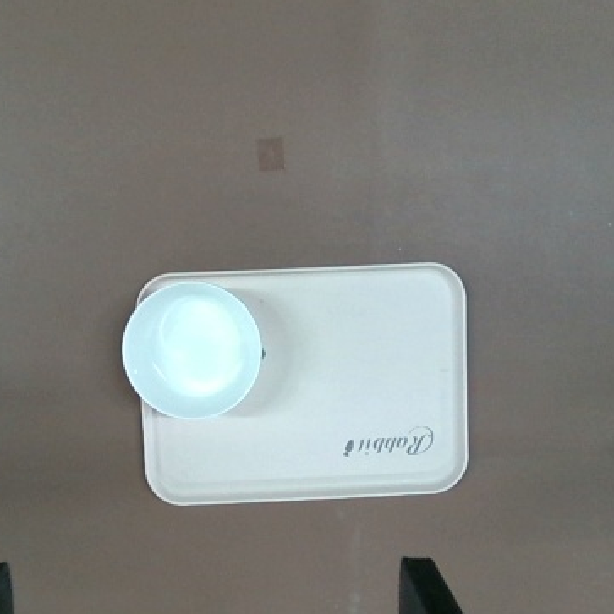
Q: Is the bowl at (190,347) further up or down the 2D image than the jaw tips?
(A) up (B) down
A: (A) up
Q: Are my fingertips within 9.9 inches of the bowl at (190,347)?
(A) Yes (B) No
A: (B) No
